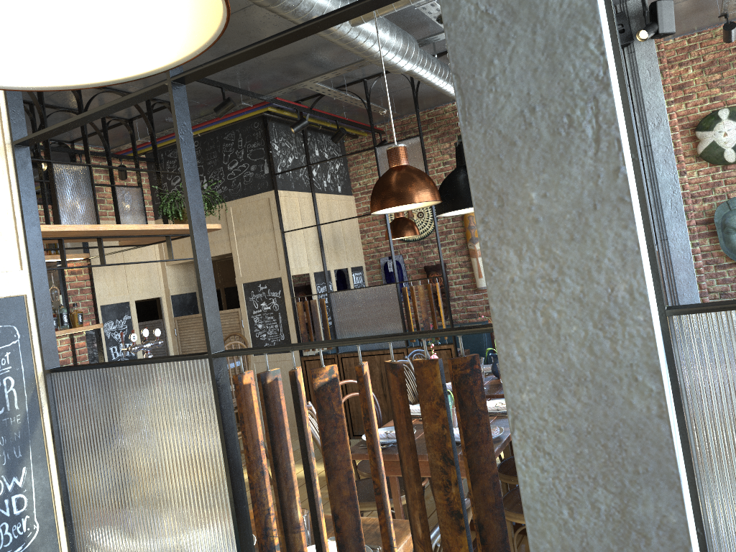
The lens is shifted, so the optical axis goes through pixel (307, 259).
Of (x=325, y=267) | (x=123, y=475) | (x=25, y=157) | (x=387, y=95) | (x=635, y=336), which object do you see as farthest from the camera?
(x=325, y=267)

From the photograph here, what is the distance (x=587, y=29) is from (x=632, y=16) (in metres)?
4.76

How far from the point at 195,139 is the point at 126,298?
73.4 inches

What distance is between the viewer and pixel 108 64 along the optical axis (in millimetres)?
819

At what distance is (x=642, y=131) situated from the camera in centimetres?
491

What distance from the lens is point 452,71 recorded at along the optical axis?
3.38 feet

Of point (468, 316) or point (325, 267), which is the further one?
point (468, 316)

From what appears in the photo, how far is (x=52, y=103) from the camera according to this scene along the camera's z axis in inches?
204

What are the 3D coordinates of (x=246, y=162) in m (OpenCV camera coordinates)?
(-0.64, -1.00, 6.57)

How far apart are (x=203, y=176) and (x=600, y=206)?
6.20m

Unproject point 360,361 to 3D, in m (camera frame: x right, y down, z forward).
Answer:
(0.11, 0.21, 1.31)

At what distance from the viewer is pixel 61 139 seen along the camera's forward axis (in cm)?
624

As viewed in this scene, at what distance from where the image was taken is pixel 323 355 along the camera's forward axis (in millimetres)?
6178

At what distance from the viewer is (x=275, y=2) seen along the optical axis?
3.02m

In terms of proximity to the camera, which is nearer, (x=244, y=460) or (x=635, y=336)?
(x=635, y=336)

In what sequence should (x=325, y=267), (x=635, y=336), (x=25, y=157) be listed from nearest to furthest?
(x=635, y=336) < (x=25, y=157) < (x=325, y=267)

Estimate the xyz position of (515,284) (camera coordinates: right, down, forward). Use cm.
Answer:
(33, 4, 99)

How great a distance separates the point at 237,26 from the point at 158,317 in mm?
3800

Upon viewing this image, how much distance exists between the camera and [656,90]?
4.85m

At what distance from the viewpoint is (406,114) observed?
294 inches

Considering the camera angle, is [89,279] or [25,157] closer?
[25,157]

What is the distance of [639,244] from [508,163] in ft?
0.73

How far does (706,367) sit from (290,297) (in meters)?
5.41
